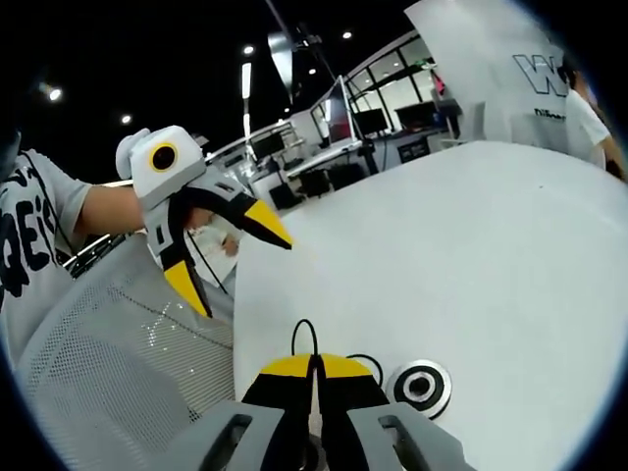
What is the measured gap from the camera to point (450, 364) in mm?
105

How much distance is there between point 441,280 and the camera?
172 mm

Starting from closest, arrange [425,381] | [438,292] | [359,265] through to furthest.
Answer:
[425,381], [438,292], [359,265]

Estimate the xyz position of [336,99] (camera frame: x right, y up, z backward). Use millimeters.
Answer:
(69, 524, -589)

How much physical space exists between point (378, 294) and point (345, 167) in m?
1.84

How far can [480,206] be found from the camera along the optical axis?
23.4 centimetres

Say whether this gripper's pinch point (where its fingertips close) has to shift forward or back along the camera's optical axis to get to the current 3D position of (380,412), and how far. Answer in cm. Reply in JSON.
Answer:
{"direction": "back", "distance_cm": 7.7}

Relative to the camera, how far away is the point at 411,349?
0.430ft

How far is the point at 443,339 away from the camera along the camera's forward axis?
0.12 metres

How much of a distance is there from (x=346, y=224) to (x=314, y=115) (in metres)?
3.96

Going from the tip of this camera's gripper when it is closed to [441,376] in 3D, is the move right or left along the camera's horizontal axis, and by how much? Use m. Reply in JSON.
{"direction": "right", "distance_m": 0.069}

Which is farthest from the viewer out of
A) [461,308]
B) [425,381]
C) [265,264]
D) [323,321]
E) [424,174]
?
[424,174]

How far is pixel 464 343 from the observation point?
0.367 ft

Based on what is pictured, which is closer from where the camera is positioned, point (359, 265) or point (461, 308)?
point (461, 308)

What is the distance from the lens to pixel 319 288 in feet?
0.78

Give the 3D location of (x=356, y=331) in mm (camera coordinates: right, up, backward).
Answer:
(35, -71, -169)

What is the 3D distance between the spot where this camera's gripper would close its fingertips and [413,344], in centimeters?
7.1

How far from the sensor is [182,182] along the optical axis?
161 mm

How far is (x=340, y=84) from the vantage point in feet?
1.63

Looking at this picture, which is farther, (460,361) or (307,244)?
(307,244)

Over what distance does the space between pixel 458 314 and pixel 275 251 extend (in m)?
0.31

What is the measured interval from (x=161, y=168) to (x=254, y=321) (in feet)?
0.64

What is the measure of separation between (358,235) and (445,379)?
0.799 ft

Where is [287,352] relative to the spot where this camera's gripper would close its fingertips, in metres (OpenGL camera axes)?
(-0.030, -0.034, -0.050)

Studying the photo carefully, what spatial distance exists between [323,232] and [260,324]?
20.0 cm

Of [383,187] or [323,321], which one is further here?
[383,187]

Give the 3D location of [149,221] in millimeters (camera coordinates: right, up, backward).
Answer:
(-156, 26, -148)
